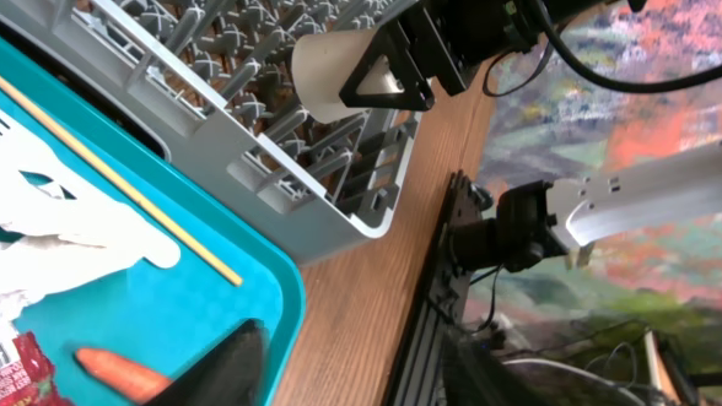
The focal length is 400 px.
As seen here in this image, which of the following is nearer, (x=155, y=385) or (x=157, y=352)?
(x=155, y=385)

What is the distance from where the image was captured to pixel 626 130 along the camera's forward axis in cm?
88.7

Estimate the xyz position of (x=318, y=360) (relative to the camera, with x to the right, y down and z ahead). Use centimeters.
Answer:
(-4.0, 14.8, 37.6)

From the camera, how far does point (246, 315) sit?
33.6cm

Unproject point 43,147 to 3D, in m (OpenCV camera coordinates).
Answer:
(-0.213, -0.037, 0.261)

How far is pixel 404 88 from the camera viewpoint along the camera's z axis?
0.290m

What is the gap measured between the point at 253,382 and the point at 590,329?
1442 millimetres

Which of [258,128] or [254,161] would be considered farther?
[258,128]

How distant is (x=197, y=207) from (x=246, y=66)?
121 mm

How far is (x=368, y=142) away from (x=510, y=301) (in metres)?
1.091

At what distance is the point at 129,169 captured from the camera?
0.301 metres

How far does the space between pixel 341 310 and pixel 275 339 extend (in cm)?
8.6

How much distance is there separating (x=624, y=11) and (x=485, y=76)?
275 millimetres

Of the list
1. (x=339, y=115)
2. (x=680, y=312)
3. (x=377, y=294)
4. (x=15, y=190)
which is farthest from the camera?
(x=680, y=312)

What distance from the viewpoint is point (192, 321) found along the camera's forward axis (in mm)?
303

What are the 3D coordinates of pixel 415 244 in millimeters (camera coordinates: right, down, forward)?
(71, 55, 527)

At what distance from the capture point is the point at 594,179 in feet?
1.350

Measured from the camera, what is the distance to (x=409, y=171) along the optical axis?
564mm

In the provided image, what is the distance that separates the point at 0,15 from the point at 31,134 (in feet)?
0.241

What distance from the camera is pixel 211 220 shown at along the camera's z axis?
332 millimetres

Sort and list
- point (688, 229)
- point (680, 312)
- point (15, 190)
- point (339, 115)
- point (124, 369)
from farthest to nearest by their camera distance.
1. point (680, 312)
2. point (688, 229)
3. point (339, 115)
4. point (124, 369)
5. point (15, 190)

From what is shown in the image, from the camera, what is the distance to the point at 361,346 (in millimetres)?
417
